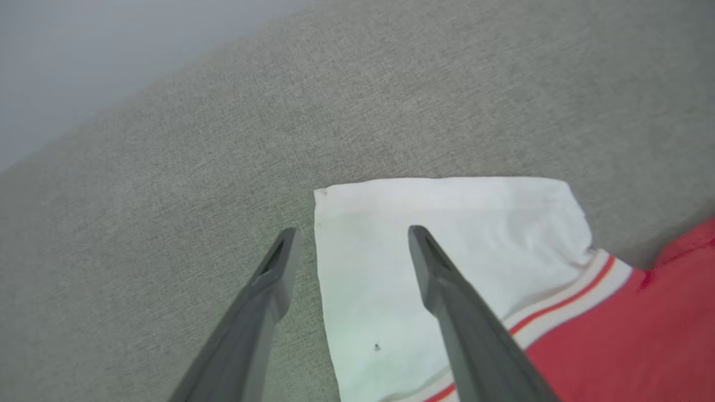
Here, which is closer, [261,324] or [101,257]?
[261,324]

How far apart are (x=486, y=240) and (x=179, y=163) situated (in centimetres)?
21.9

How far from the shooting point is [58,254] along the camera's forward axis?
20.4cm

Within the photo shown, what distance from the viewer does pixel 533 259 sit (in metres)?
0.157

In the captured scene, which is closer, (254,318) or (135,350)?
(254,318)

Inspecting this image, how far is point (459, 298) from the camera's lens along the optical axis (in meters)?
0.070

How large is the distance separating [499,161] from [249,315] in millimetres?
165

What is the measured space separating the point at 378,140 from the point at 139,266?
0.188 meters

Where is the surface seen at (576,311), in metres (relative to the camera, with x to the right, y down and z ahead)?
(0.124, 0.069, 0.149)

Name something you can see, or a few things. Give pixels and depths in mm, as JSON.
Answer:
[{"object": "white sleeve", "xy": [447, 234], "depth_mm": 165}]

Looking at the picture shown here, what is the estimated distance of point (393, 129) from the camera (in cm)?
18.8

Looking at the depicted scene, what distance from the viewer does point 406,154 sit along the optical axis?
7.18 inches

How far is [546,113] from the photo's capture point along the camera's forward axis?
17.7cm

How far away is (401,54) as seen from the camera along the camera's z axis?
0.664ft

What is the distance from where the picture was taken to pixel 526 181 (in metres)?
0.168

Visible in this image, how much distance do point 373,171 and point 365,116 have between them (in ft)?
0.134

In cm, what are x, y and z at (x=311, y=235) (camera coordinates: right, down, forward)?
(-2.8, 3.0, 17.7)
